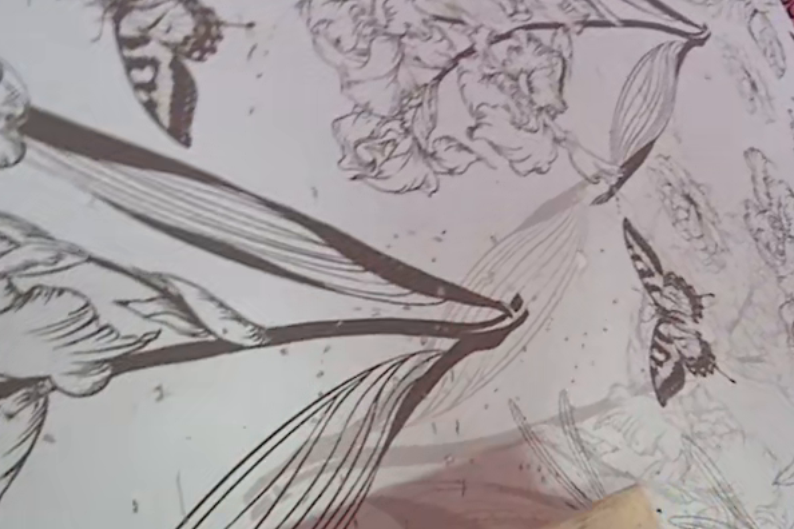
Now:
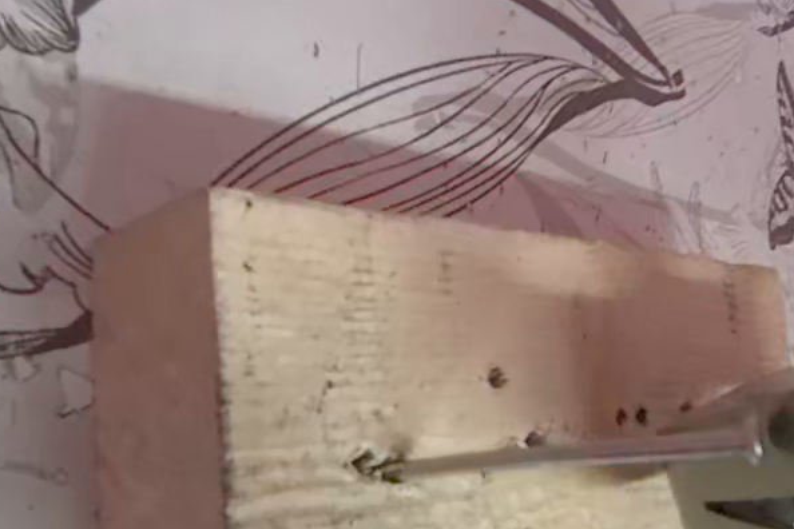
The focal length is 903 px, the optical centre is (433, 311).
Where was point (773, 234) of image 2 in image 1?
[661, 390]
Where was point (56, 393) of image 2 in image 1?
out of view
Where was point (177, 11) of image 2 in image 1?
out of view
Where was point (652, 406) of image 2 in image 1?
out of view
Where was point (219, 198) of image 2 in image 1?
out of view
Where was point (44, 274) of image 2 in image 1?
out of view
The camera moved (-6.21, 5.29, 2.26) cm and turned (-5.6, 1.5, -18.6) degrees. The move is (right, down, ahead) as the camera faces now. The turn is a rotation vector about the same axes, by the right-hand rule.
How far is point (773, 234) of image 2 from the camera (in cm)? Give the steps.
Match in image 1: (661, 390)
Lens distortion: small
Corrected for the turn = (661, 390) rotated by (5.6, -1.5, 18.6) degrees = (612, 367)
Parallax in x = 612 − 773 = -161 px
Pixels from centre = 612 − 433 = 179 px
Depth = (focal length × move right − pixels from centre × move ahead) / parallax = (903 × (-6.21) − 179 × 2.26) / (-161) = (-5607.63 − 404.54) / (-161) = -6012.17 / (-161) = 37.3 cm
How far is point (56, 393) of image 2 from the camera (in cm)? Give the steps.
Match in image 1: out of view, so can't triangulate
Estimated depth ≈ 15.1 cm
